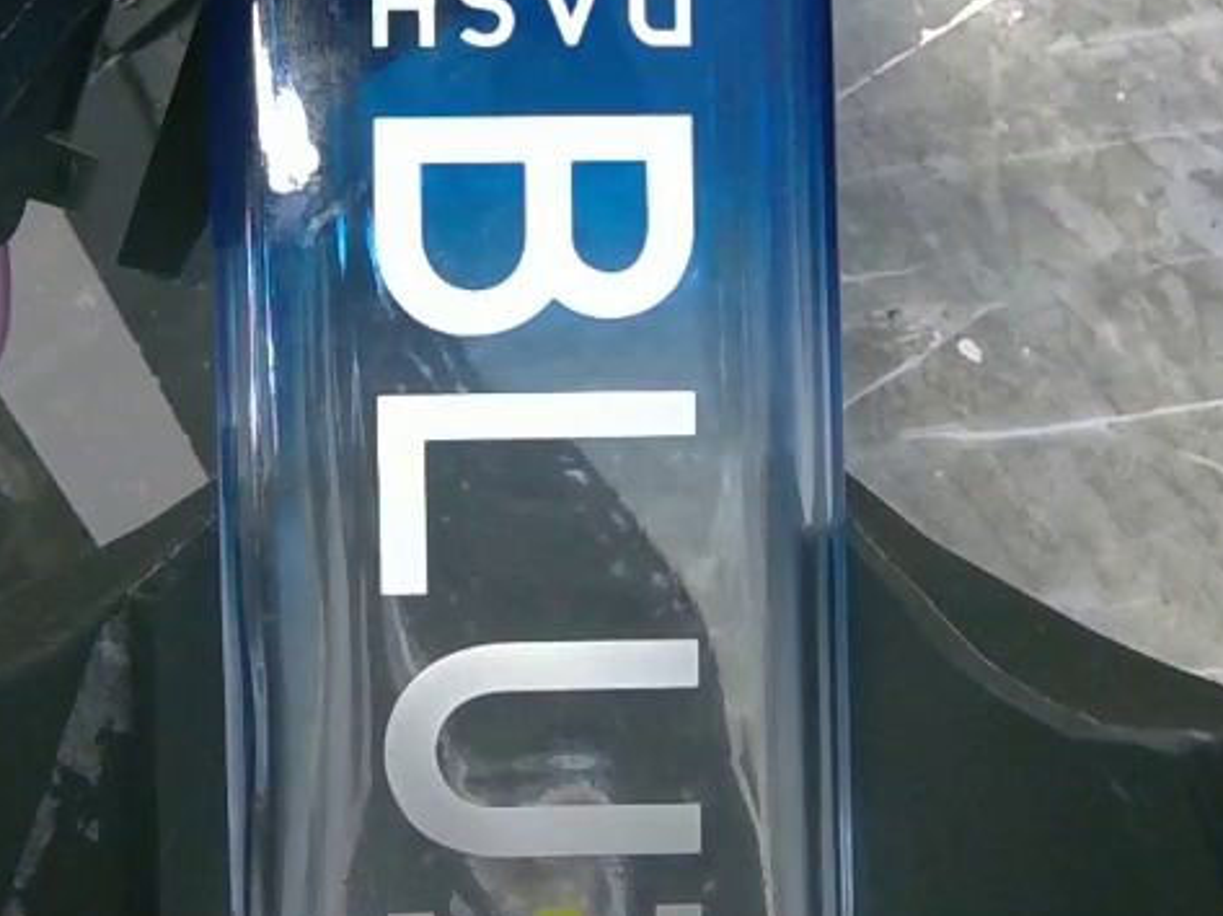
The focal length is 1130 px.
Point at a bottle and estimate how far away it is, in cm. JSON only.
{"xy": [523, 177], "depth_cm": 10.3}
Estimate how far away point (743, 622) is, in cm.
10.2
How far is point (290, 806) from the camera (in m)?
0.10
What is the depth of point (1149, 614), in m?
0.32
